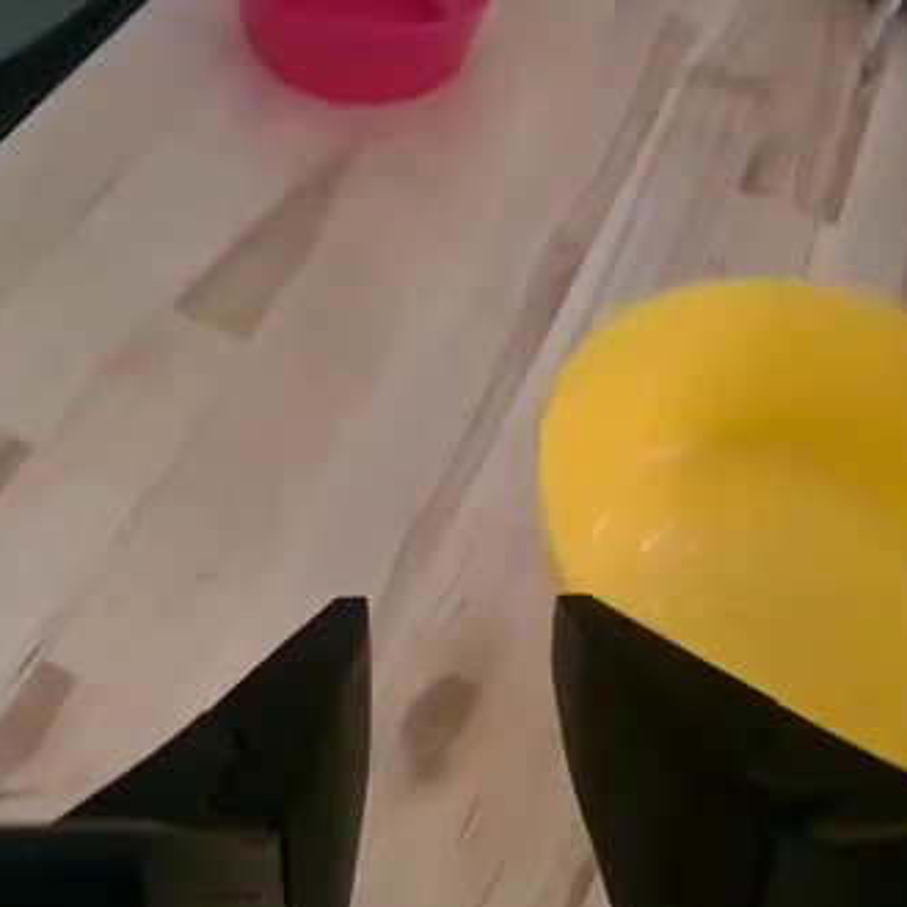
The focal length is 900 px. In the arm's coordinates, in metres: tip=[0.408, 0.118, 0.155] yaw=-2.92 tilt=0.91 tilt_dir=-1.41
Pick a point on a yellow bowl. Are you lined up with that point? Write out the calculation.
Yellow bowl: at (803, 456)
Spot straight below the gripper: (386, 851)
Error right in the image ≈ 0.090 m
Error up in the image ≈ 0.071 m
Image right, in the arm's axes = (cos(yaw), sin(yaw)) = (cos(-2.92), sin(-2.92)) = (-0.976, -0.220)
Image up, in the arm's axes = (-sin(yaw), cos(yaw)) = (0.220, -0.976)
Move = error right × image right + error up × image up = 0.090 × (-0.976, -0.220) + 0.071 × (0.220, -0.976) = (-0.072, -0.089) m
Target = tip + move = (0.408, 0.118) + (-0.072, -0.089) = (0.336, 0.029) m
Length of the move = √((-0.072)² + (-0.089)²) = 0.114 m
Lined up (within 0.02 m)? 0.114 ≥ 0.02, so no
